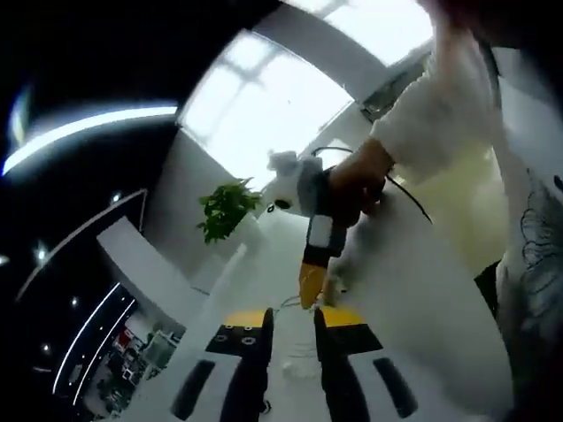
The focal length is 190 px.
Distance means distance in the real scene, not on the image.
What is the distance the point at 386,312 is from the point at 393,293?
0.018m

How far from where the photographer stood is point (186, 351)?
471 mm

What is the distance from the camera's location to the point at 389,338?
9.1 centimetres

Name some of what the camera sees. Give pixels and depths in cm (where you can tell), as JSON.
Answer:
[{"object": "white worktop", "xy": [422, 334], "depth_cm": 7.2}, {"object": "thin white wired earphone cable", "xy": [296, 365]}]

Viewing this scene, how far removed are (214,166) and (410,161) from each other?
2.491 meters

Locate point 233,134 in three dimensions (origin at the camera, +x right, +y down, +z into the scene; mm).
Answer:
(-619, -985, 2186)

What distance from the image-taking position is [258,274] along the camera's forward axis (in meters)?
0.464

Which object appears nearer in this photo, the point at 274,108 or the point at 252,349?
the point at 252,349

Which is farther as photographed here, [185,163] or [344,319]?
[185,163]

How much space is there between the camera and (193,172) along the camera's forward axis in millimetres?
2458

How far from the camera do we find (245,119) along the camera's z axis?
2.095 metres

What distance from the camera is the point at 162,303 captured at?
190.0 centimetres

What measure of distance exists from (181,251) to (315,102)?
3.207m

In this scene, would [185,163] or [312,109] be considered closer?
[312,109]

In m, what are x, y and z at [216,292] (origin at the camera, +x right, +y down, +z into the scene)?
(-0.318, 0.387, 0.801)

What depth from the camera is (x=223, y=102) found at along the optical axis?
6.661 feet

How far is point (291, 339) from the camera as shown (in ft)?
0.576

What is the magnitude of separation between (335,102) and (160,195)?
296.2 cm
